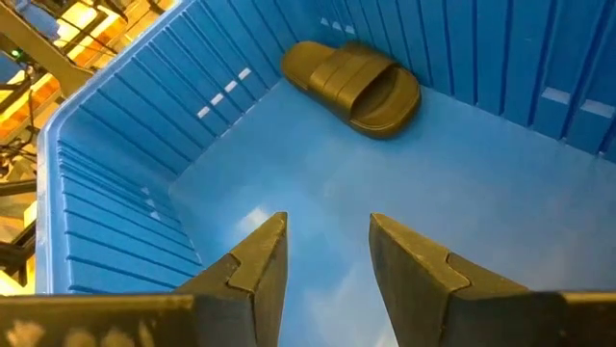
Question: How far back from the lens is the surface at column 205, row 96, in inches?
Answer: 19.4 in

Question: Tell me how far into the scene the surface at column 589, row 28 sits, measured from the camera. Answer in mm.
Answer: 214 mm

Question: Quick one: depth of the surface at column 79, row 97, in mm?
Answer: 412 mm

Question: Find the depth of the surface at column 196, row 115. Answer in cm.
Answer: 49.8 cm

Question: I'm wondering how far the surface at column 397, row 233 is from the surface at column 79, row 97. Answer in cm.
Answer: 47.5 cm

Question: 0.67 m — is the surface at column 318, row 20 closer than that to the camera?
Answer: yes

